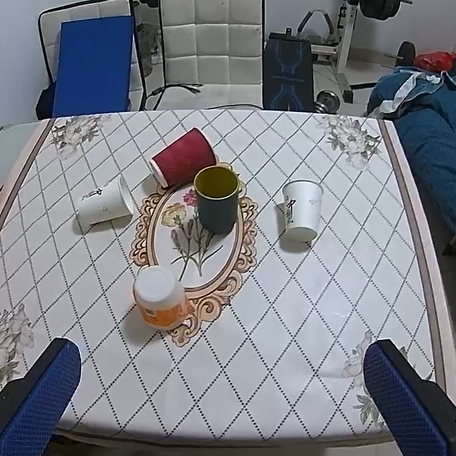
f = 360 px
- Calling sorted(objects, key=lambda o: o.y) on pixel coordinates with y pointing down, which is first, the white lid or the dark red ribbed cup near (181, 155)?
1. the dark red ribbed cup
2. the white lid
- 1
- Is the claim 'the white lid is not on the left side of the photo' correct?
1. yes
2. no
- 2
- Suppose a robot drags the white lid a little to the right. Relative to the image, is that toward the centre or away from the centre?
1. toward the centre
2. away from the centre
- 1
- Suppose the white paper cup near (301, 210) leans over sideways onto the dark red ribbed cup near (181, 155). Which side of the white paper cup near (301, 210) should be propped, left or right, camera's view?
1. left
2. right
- 1
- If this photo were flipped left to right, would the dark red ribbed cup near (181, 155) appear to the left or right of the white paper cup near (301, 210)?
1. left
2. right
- 2
